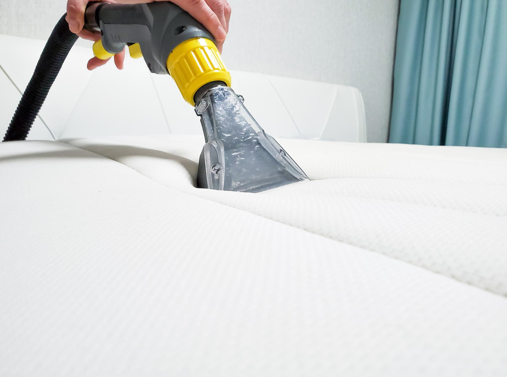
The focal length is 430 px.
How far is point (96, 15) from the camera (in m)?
0.58
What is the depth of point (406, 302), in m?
0.19
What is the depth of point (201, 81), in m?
0.47
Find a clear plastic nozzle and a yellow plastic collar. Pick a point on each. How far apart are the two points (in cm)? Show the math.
Clear plastic nozzle: pixel (240, 148), depth ≈ 42.7 cm
Yellow plastic collar: pixel (196, 66), depth ≈ 46.9 cm
Gap in the image plane ≈ 10.5 cm
Depth gap = 46.9 - 42.7 = 4.2 cm
Distance = √(gap in the image plane² + depth gap²) = √(10.5² + 4.2²) = 11.3 cm
